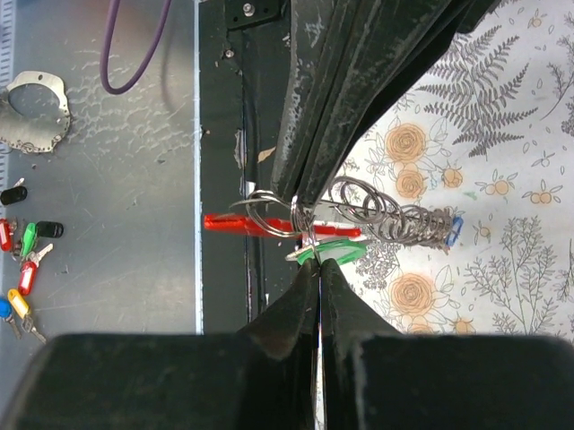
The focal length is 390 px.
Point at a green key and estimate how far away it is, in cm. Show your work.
Pixel: (30, 235)
Edges: (28, 254), (30, 223)
Apparent size = √((30 − 28)² + (254 − 223)²) = 31 px
Real size ≈ 4.4 cm
Depth = focal length × real size ÷ apparent size = 390 × 4.4 ÷ 31 = 55.4 cm
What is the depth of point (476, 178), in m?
0.36
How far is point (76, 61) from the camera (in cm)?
54.6
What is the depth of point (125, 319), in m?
0.47
